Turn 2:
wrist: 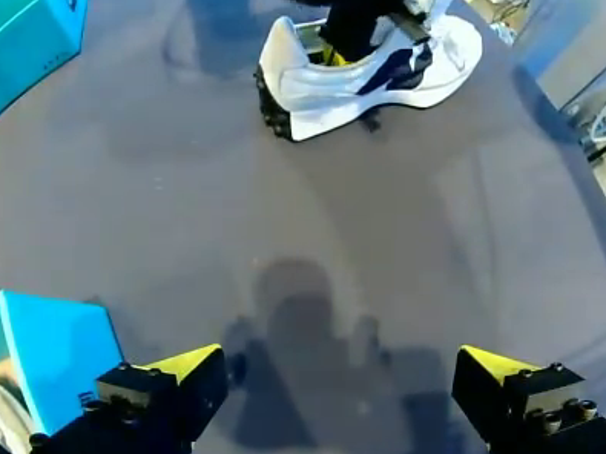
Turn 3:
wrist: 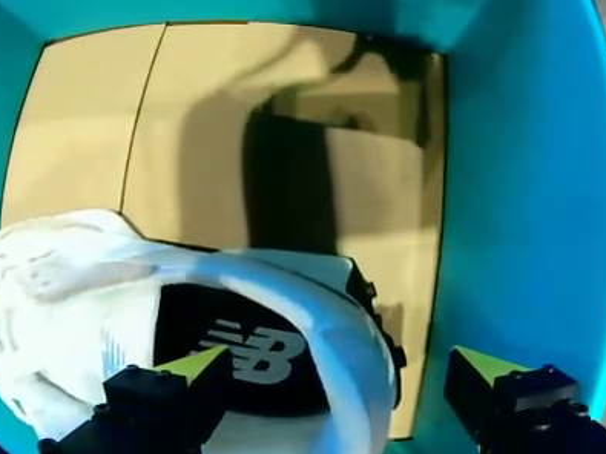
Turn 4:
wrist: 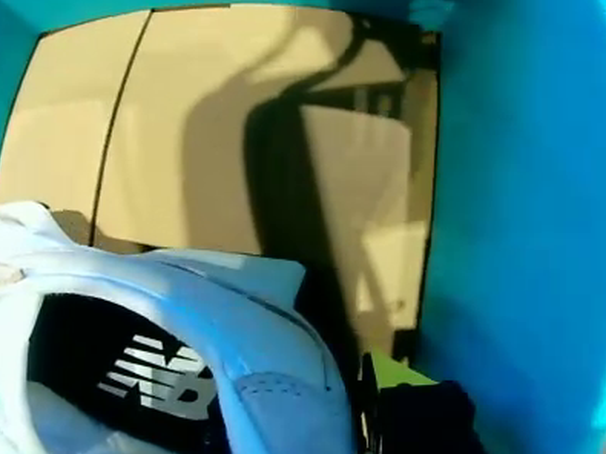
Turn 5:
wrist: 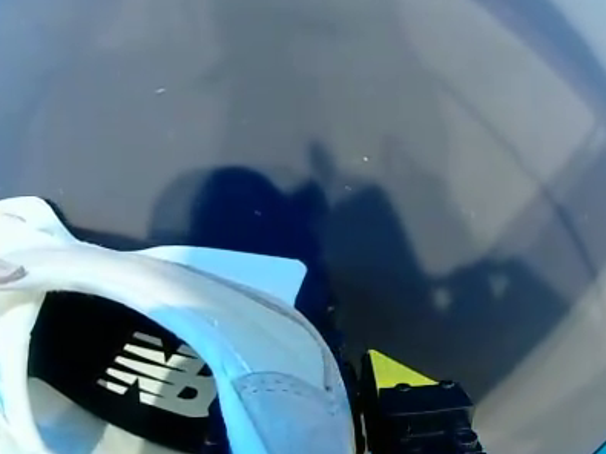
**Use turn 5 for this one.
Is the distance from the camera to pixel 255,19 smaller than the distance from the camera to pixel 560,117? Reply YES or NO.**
YES.

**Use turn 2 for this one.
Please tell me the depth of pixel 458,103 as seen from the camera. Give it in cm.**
About 34.7 centimeters.

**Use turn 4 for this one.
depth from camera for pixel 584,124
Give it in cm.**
About 5.9 centimeters.

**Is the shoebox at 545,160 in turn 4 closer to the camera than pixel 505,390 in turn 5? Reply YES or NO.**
YES.

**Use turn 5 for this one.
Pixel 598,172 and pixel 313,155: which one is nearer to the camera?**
Pixel 313,155.

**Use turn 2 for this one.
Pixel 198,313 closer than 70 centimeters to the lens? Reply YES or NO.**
YES.

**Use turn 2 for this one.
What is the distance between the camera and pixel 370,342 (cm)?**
About 27.7 centimeters.

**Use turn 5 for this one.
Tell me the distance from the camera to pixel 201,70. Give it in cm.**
About 15.9 centimeters.

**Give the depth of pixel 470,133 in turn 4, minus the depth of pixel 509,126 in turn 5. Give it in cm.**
-4.7 centimeters.

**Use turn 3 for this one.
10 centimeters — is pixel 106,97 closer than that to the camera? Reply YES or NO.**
NO.

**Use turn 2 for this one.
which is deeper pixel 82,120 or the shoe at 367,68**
Pixel 82,120.

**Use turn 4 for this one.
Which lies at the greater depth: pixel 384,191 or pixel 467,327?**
Pixel 384,191.

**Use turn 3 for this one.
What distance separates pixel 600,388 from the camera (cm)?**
About 5.7 centimeters.

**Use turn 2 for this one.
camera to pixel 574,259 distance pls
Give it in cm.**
About 29.3 centimeters.

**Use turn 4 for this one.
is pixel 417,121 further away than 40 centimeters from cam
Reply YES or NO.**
NO.

